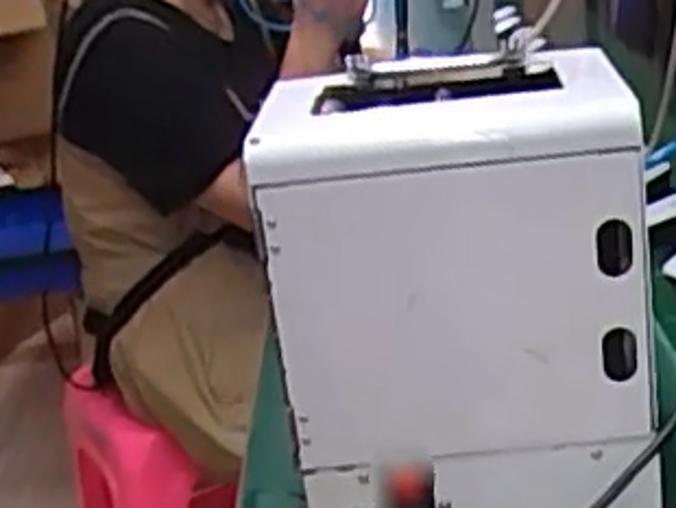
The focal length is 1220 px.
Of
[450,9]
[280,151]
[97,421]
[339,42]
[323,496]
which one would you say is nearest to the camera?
[280,151]

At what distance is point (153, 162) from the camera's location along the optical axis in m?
1.443

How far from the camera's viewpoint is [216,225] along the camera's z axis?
4.688 feet

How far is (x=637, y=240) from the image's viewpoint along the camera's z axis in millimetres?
660

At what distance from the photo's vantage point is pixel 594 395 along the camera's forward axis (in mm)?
686

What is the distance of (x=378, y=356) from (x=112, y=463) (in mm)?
985

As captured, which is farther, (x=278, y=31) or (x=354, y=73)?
(x=278, y=31)

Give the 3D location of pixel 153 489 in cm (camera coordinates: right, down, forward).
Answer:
(-23.4, 30.1, 157.8)

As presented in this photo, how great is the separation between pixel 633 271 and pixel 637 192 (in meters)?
0.047

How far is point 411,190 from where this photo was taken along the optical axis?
647 mm

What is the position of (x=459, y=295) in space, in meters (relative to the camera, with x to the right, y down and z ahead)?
(0.067, 0.023, 0.671)

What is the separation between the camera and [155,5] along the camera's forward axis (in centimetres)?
144.2

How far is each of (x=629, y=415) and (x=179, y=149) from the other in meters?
0.829

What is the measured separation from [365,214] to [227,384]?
85.2 cm

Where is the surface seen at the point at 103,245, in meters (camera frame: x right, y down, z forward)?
(-0.284, -0.010, 1.527)

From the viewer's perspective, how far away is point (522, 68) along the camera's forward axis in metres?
0.744

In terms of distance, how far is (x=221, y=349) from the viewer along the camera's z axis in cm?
146.6

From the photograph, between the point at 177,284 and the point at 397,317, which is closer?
the point at 397,317

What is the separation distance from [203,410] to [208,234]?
0.720 feet

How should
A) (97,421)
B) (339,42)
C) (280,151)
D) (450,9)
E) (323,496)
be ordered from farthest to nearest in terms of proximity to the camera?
(450,9) > (97,421) > (339,42) > (323,496) > (280,151)

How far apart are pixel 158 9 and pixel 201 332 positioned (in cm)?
37.3

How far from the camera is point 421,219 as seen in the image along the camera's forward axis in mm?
654

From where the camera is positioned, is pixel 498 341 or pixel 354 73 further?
pixel 354 73
